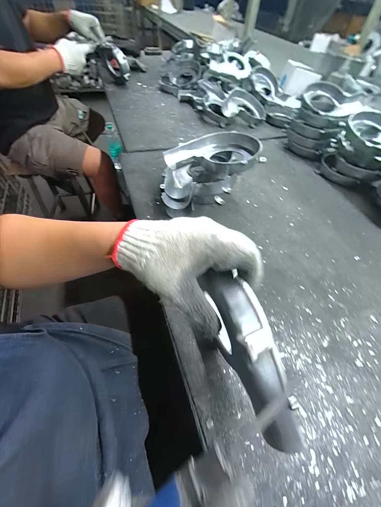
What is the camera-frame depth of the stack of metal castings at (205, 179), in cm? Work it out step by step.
Edges: (160, 185), (259, 161)
Physical size across the line of sight ≈ 24.2 cm
Apparent size = √((259 − 160)² + (185 − 161)²) = 102 px
Focal length ≈ 220 px
Distance = focal length × physical size / apparent size = 220 × 24.2 / 102 = 52.2 cm
